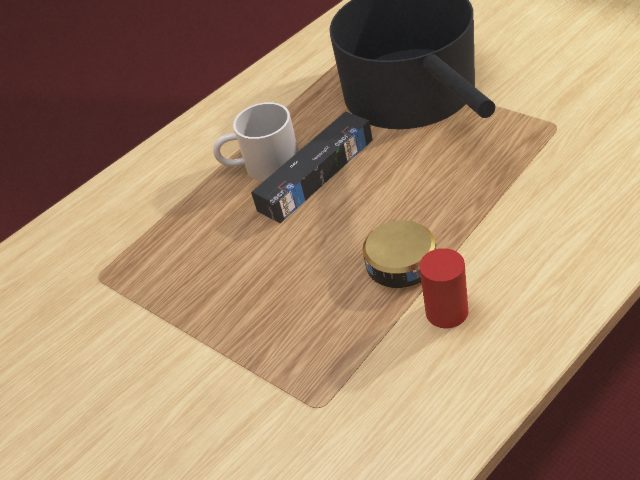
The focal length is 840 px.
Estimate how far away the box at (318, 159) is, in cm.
118.2
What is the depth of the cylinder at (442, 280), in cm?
94.6
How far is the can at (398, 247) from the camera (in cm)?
103.2
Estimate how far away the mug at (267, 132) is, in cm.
116.1
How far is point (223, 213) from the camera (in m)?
1.125
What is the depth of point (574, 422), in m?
1.565
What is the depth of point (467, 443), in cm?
82.8
